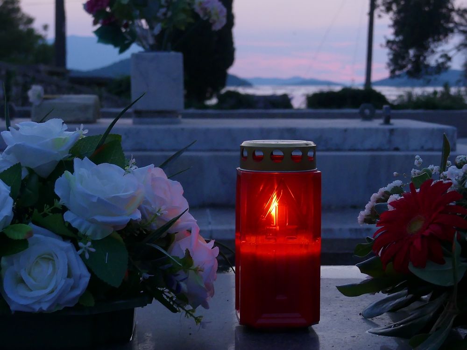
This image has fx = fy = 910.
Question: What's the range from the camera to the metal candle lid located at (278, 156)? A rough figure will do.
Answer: 86 cm

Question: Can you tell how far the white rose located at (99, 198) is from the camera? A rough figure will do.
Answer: 77 cm

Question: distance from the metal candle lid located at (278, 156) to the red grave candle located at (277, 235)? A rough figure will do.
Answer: 8 cm

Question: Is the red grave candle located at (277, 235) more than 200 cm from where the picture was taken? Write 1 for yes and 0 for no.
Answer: 0

